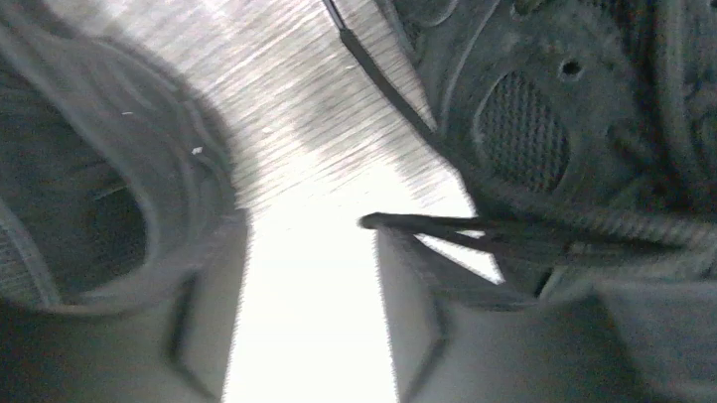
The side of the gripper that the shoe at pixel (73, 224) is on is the left.
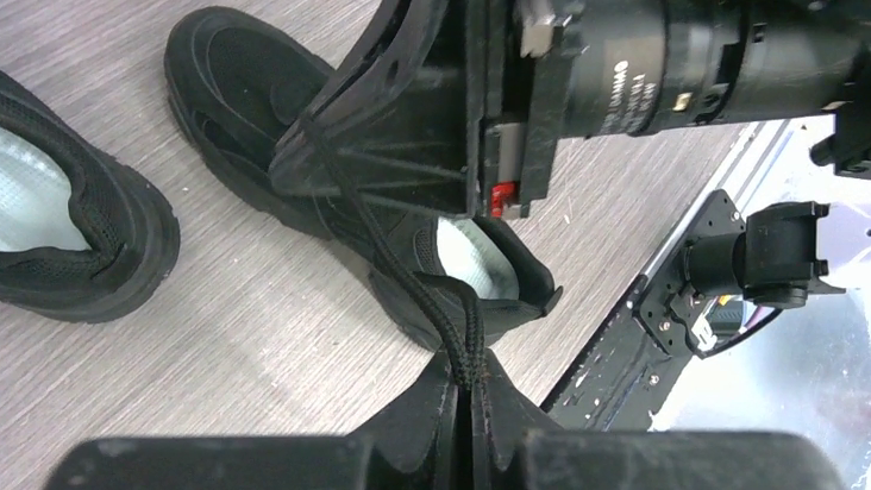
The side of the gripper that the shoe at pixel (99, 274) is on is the left.
